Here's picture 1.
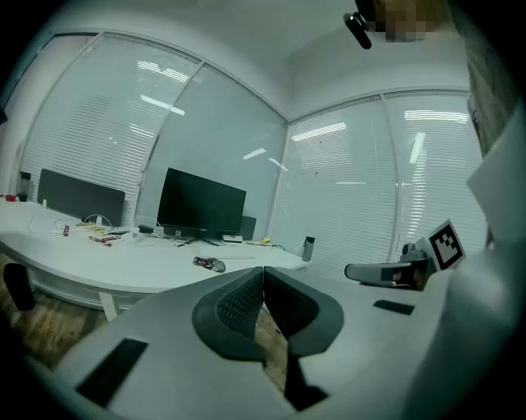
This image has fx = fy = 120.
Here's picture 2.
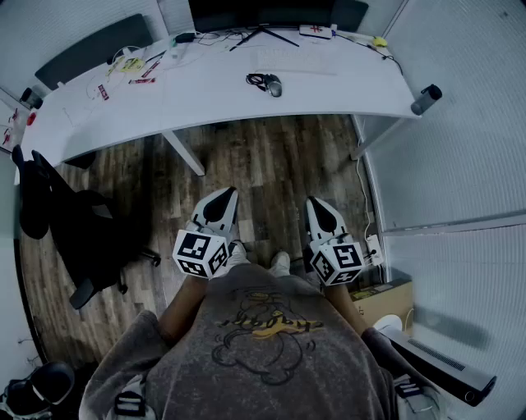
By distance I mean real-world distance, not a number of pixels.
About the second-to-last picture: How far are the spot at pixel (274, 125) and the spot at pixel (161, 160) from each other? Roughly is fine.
Best guess: 1326 mm.
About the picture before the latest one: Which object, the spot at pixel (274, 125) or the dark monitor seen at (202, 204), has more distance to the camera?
Farther: the spot at pixel (274, 125)
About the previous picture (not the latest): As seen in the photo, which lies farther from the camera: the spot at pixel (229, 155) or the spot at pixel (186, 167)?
The farther one is the spot at pixel (229, 155).
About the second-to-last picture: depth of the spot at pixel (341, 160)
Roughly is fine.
The depth is 959 mm.
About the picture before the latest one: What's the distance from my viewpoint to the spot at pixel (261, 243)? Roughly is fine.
It's 1268 mm away.
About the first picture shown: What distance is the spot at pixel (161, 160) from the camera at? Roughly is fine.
The spot at pixel (161, 160) sits about 722 mm away.
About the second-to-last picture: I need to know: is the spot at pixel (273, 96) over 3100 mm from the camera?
No
